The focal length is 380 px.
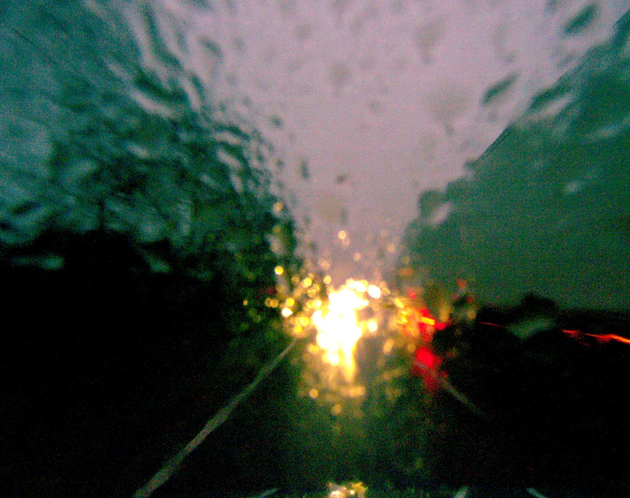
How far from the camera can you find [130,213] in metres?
17.6

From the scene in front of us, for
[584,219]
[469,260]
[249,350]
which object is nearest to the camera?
[584,219]

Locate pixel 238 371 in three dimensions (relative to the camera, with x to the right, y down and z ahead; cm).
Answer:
(-194, 317, 948)

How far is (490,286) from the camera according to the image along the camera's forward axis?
231 inches

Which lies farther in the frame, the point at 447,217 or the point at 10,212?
the point at 10,212

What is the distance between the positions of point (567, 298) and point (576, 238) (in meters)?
0.63

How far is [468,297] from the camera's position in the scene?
6931mm

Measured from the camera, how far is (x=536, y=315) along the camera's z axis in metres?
4.27

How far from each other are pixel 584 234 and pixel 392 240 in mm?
2330

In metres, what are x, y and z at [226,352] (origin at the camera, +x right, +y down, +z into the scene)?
(-3.07, 3.63, 12.96)

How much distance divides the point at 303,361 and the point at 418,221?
220 inches

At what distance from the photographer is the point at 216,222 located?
23.7m

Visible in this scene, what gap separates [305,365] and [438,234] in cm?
471

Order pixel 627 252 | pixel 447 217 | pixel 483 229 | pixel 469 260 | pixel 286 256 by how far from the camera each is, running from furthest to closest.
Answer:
pixel 286 256
pixel 447 217
pixel 469 260
pixel 483 229
pixel 627 252

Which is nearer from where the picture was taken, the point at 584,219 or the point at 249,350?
the point at 584,219

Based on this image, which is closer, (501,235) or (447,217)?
(501,235)

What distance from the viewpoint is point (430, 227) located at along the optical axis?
10217mm

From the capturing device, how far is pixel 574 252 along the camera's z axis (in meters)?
3.75

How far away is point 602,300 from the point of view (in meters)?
3.29

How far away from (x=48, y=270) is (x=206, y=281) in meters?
12.0

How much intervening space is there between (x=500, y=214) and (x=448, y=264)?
112 inches

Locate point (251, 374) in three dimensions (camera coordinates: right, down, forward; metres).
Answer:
(-1.47, 2.95, 8.61)

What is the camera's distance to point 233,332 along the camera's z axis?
739 inches
